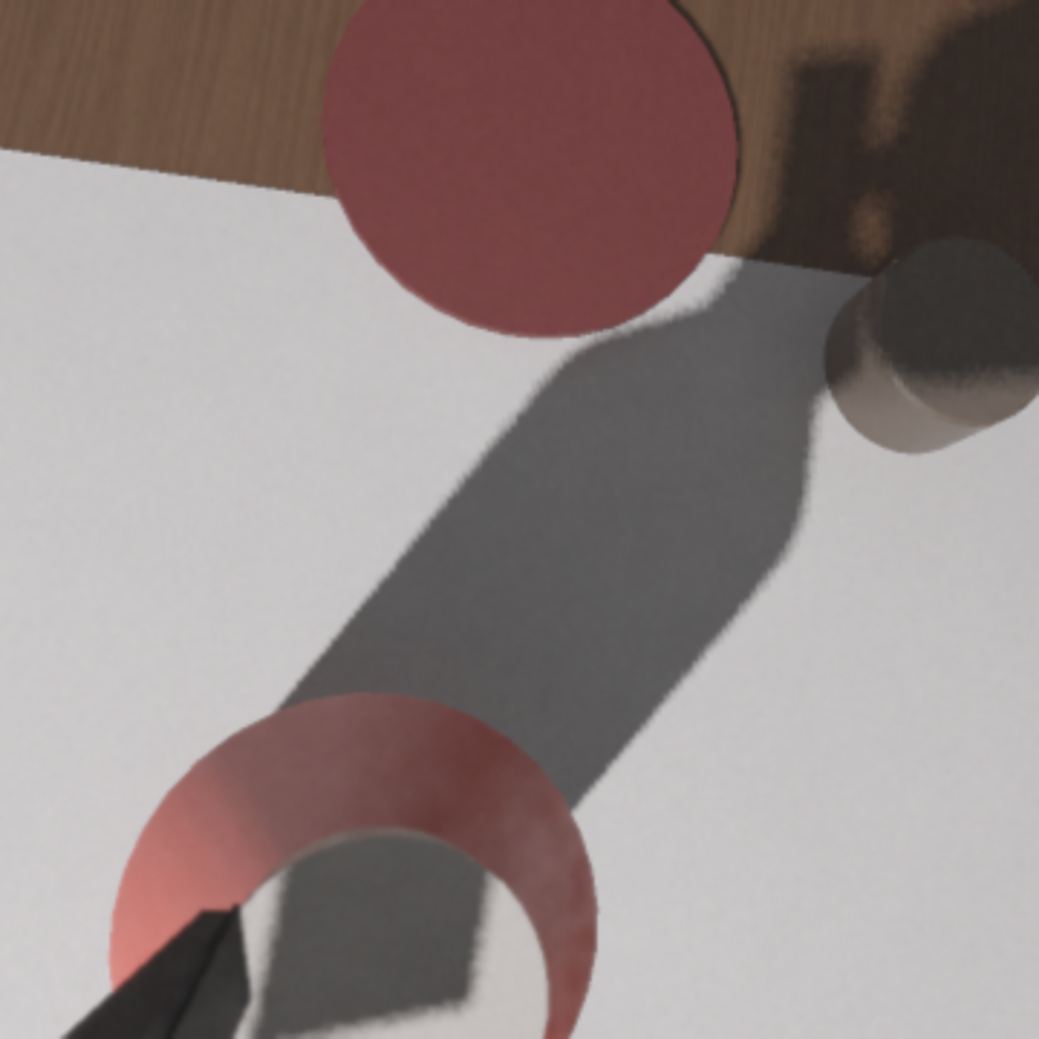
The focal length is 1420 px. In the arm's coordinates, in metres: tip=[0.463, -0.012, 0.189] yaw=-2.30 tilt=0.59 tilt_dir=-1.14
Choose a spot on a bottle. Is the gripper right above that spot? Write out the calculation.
Bottle: pixel (373, 896)
Going straight down, the gripper lands at: (515, 821)
Gap right in the image ≈ -0.034 m
Gap up in the image ≈ 0.002 m
Image right, in the arm's axes = (cos(yaw), sin(yaw)) = (cos(-2.30), sin(-2.30)) = (-0.666, -0.746)
Image up, in the arm's axes = (-sin(yaw), cos(yaw)) = (0.746, -0.666)
Move = gap right × image right + gap up × image up = -0.034 × (-0.666, -0.746) + 0.002 × (0.746, -0.666) = (0.024, 0.024) m
Goal = tip + move = (0.463, -0.012) + (0.024, 0.024) = (0.487, 0.012) m
Length of the move = √(0.024² + 0.024²) = 0.034 m
Lined up (within 0.02 m)? 0.034 ≥ 0.02, so no
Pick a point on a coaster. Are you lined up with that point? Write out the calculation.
Coaster: pixel (529, 157)
Going straight down, the gripper lands at: (515, 821)
Gap right in the image ≈ -0.003 m
Gap up in the image ≈ 0.142 m
Image right, in the arm's axes = (cos(yaw), sin(yaw)) = (cos(-2.30), sin(-2.30)) = (-0.666, -0.746)
Image up, in the arm's axes = (-sin(yaw), cos(yaw)) = (0.746, -0.666)
Move = gap right × image right + gap up × image up = -0.003 × (-0.666, -0.746) + 0.142 × (0.746, -0.666) = (0.108, -0.092) m
Goal = tip + move = (0.463, -0.012) + (0.108, -0.092) = (0.571, -0.104) m
Length of the move = √(0.108² + (-0.092)²) = 0.142 m
Lined up (within 0.02 m)? 0.142 ≥ 0.02, so no
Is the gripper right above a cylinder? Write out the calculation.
Cylinder: pixel (939, 347)
Going straight down, the gripper lands at: (515, 821)
Gap right in the image ≈ 0.081 m
Gap up in the image ≈ 0.099 m
Image right, in the arm's axes = (cos(yaw), sin(yaw)) = (cos(-2.30), sin(-2.30)) = (-0.666, -0.746)
Image up, in the arm's axes = (-sin(yaw), cos(yaw)) = (0.746, -0.666)
Move = gap right × image right + gap up × image up = 0.081 × (-0.666, -0.746) + 0.099 × (0.746, -0.666) = (0.020, -0.126) m
Goal = tip + move = (0.463, -0.012) + (0.020, -0.126) = (0.483, -0.138) m
Length of the move = √(0.020² + (-0.126)²) = 0.128 m
Lined up (within 0.02 m)? 0.128 ≥ 0.02, so no
